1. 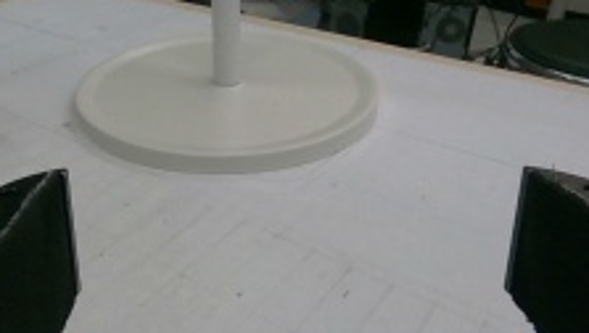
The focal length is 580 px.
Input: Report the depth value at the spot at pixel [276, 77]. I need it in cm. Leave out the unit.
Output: 41.0
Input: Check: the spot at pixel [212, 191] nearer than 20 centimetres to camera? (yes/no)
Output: No.
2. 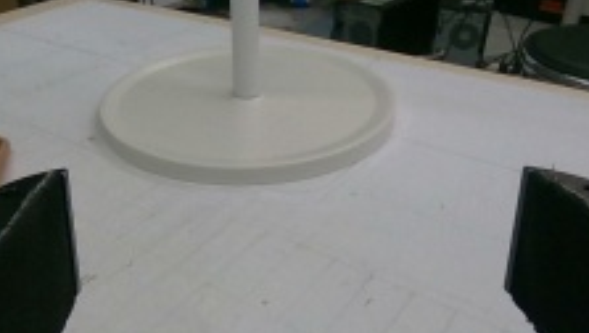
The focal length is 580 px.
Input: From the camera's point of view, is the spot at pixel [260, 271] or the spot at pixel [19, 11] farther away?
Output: spot at pixel [19, 11]
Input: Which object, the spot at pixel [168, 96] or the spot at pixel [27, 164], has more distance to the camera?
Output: spot at pixel [168, 96]
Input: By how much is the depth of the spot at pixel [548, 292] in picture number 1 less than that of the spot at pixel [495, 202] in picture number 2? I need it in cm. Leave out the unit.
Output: 22.3
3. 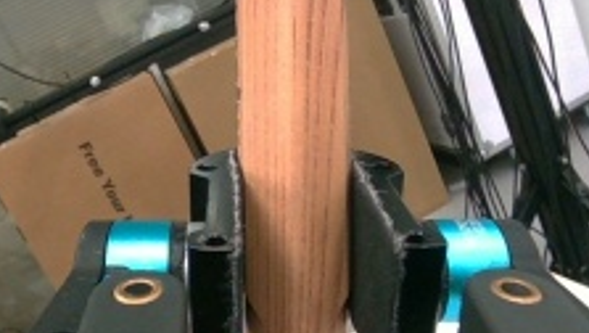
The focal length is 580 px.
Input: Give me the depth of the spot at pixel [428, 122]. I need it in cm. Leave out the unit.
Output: 230.1
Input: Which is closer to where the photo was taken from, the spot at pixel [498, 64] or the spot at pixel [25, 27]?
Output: spot at pixel [498, 64]
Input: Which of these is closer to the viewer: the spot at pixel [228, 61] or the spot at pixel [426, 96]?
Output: spot at pixel [228, 61]
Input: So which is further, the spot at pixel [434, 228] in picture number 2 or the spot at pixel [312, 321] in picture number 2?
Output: spot at pixel [434, 228] in picture number 2
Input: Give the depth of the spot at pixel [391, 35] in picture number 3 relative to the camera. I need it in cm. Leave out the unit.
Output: 222.9
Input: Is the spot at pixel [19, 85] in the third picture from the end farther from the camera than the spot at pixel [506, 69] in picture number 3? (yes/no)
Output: No.
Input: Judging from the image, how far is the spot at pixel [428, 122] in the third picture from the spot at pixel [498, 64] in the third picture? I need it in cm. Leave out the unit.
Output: 91.4
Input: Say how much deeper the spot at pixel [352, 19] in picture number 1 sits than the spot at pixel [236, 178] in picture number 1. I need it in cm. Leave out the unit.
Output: 142.9
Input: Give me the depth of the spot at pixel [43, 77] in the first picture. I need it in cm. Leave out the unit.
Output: 43.3
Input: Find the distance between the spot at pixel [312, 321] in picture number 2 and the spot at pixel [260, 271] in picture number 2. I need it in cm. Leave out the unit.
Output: 3.9
